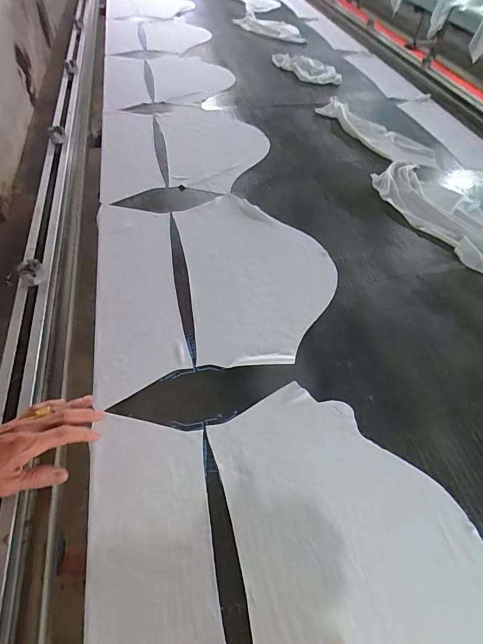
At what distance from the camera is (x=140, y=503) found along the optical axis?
1.488ft

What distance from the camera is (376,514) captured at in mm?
458

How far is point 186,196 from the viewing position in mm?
876

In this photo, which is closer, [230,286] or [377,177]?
[230,286]

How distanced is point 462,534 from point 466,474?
0.07 metres

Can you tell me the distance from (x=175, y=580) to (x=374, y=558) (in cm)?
22.6

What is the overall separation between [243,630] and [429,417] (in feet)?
1.19

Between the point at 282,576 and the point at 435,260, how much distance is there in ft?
2.14

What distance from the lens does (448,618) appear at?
0.39 meters

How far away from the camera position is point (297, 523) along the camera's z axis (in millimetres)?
451

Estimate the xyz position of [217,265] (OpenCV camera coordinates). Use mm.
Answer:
(-48, -113, 731)

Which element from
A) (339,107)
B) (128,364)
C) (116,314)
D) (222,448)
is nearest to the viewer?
(222,448)

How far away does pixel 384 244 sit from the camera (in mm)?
785

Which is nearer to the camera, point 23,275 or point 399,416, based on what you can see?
point 399,416

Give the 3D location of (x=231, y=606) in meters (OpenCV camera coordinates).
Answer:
(-0.010, 0.302, 0.393)

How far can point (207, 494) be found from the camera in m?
0.47

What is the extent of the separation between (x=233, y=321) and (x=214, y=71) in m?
1.30

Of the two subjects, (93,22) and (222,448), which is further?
(93,22)

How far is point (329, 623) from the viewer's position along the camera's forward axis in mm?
384

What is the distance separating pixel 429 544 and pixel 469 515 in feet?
0.24

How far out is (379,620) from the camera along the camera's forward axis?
15.25 inches

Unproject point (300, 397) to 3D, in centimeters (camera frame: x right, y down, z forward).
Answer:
(8.9, 11.3, 55.4)

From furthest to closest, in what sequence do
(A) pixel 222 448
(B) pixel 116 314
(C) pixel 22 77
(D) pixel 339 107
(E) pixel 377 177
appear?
(C) pixel 22 77 > (D) pixel 339 107 > (E) pixel 377 177 > (B) pixel 116 314 > (A) pixel 222 448
